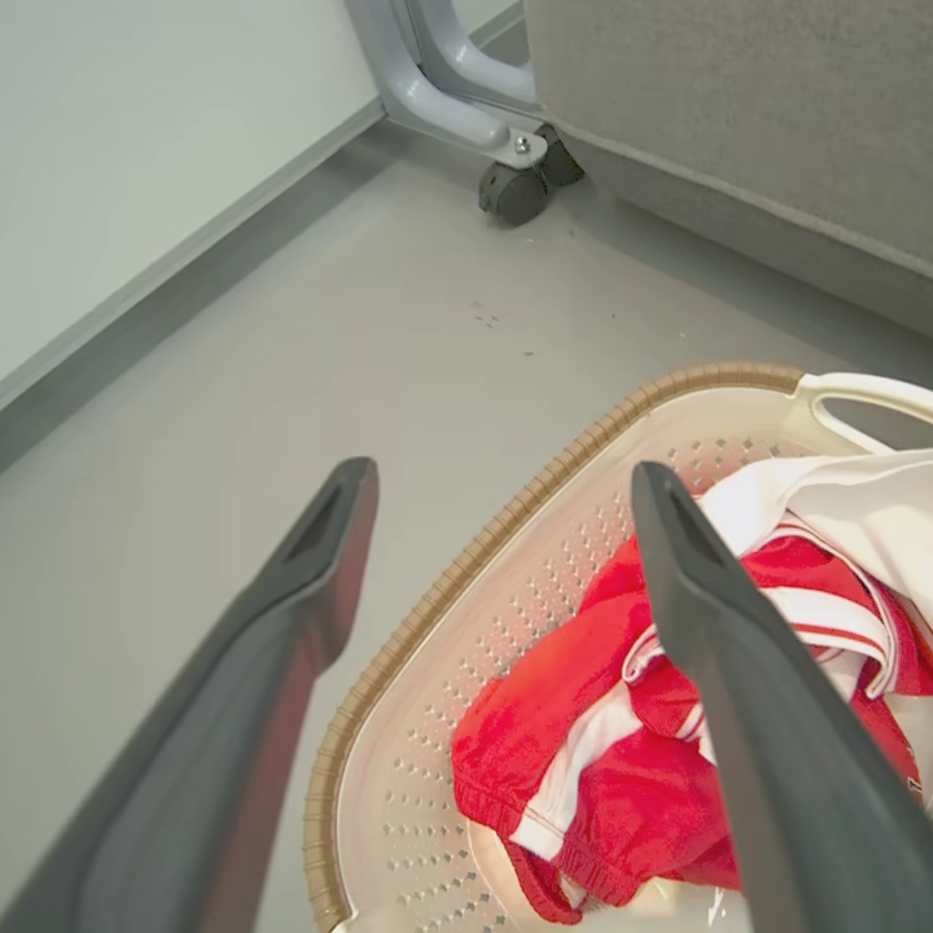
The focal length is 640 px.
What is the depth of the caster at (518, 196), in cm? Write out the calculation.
Real span ≈ 6.6 cm
Opposite edges: (478, 192), (547, 200)
Span in pixels = √((547 - 478)² + (200 - 192)²) = 69 px
Distance from the camera = focal length × real span / span in pixels = 640 × 6.6 / 69 = 61.2 cm
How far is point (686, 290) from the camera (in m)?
0.525
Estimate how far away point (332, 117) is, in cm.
62.2
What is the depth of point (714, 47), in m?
0.348
